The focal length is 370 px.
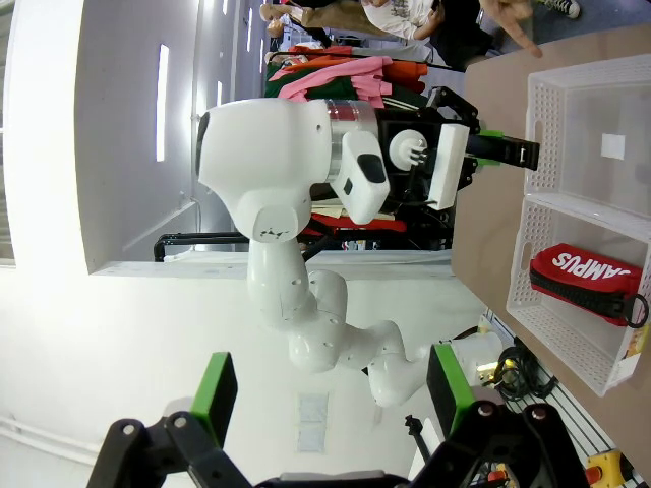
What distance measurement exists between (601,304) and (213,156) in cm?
47.1

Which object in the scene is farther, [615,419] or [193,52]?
[193,52]

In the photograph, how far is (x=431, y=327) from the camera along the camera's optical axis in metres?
2.135

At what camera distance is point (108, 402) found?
2073 mm

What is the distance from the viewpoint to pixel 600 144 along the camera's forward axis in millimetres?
439

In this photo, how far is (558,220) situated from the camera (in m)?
0.561

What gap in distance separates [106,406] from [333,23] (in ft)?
10.691

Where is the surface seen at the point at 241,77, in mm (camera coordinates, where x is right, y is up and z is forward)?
(-1491, 3000, 5891)

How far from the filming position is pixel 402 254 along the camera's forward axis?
248.7cm

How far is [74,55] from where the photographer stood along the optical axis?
5.024ft

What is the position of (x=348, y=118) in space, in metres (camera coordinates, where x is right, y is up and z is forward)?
(0.021, 0.125, 0.339)

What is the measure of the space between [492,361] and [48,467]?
3.304 m

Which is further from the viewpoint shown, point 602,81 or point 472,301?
point 472,301

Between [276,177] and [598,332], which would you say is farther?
[598,332]

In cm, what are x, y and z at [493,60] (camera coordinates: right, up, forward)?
(39.8, 44.8, 73.7)

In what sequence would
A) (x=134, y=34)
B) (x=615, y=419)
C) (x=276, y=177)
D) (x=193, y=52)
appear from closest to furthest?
(x=276, y=177)
(x=615, y=419)
(x=134, y=34)
(x=193, y=52)

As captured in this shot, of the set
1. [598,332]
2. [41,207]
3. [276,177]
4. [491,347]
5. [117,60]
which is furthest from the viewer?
[117,60]

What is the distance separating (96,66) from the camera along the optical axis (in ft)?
5.802

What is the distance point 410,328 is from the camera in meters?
2.112

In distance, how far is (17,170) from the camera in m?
1.637

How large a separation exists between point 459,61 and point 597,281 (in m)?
1.736

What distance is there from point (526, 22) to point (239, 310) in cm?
238.1

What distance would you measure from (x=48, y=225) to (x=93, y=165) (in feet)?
1.518
